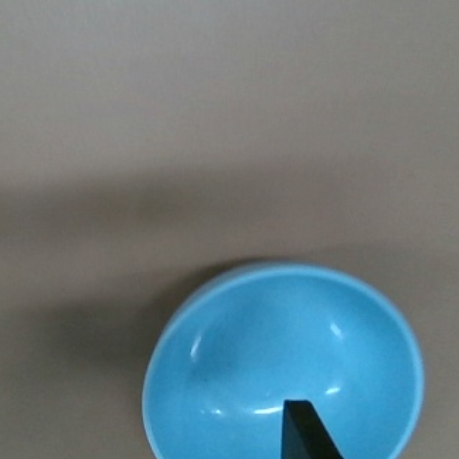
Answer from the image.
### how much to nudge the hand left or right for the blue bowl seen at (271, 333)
Right 0.071 metres

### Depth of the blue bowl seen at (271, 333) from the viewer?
0.295 metres

